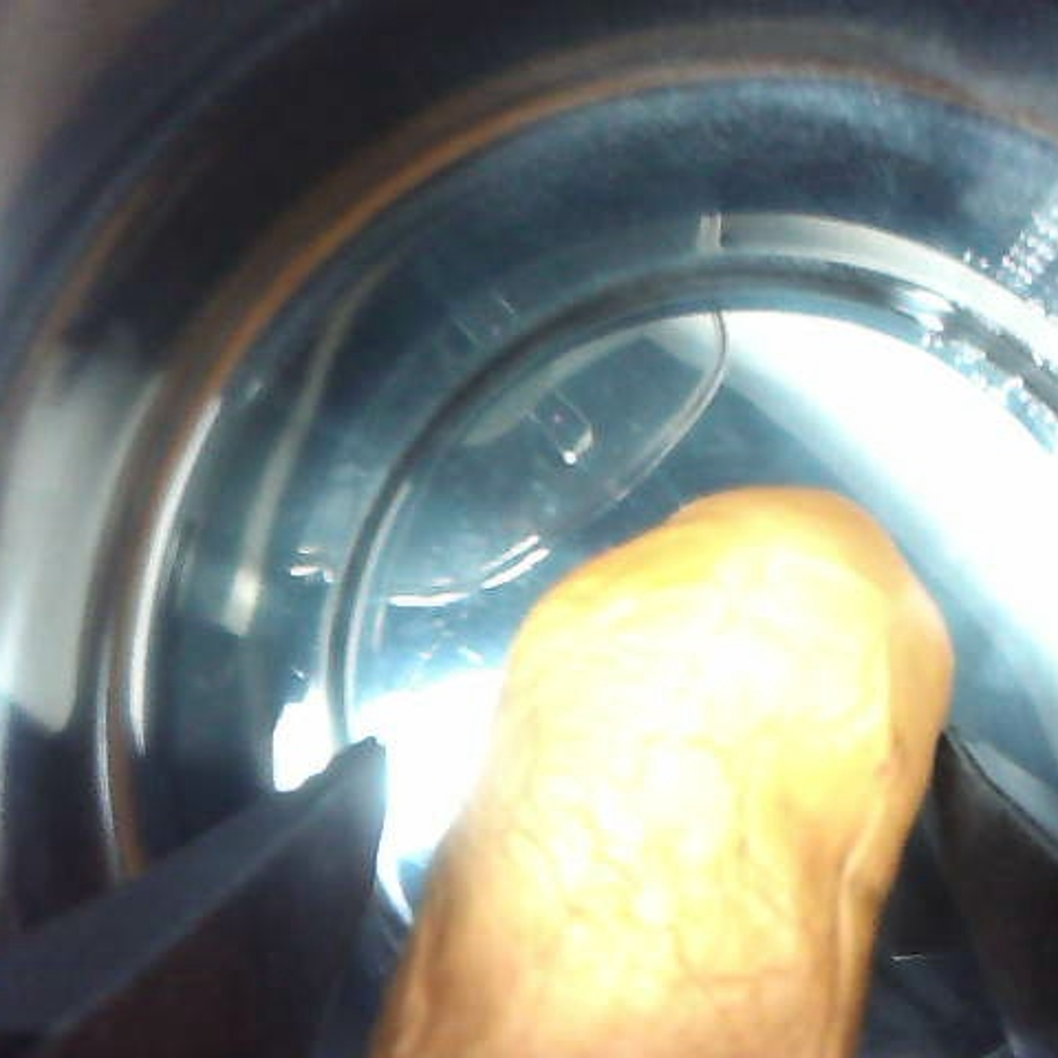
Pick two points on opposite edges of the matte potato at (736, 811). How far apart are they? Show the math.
Real size ≈ 4.0 cm
Opposite edges: (489, 743), (897, 856)
Size in the image = √((897 − 489)² + (856 − 743)²) = 423 px
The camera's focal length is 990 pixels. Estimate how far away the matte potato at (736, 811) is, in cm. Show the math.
Distance from the camera = focal length × real size ÷ size in the image = 990 × 4.0 ÷ 423 = 9.4 cm
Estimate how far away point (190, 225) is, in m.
0.129
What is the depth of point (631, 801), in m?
0.090
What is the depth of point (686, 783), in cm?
9.0
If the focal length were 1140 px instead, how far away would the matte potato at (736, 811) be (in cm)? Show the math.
Distance from the camera = focal length × real size ÷ size in the image = 1140 × 4.0 ÷ 423 = 10.8 cm
